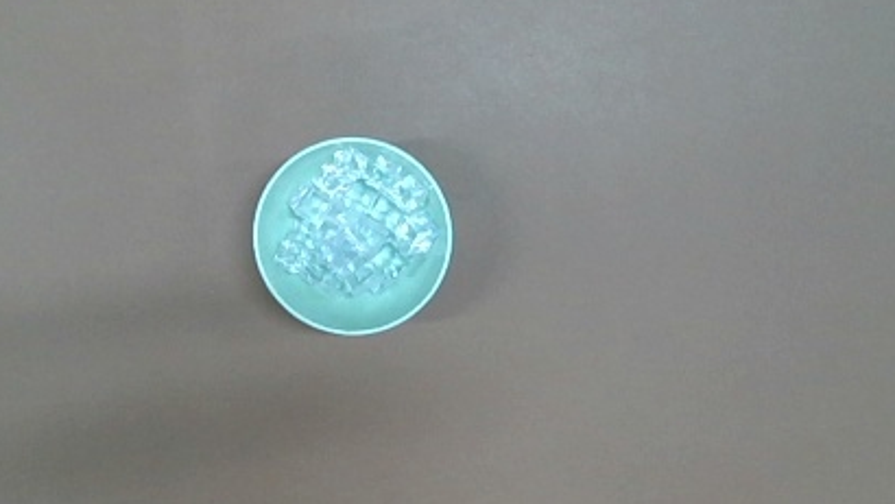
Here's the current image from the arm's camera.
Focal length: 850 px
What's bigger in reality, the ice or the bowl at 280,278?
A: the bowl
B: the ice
A
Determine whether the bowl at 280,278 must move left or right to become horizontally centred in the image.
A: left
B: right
B
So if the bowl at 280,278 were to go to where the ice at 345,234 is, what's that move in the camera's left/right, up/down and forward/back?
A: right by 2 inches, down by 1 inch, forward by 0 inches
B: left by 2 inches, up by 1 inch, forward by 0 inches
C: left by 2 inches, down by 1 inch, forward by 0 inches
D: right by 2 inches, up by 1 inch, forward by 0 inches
D
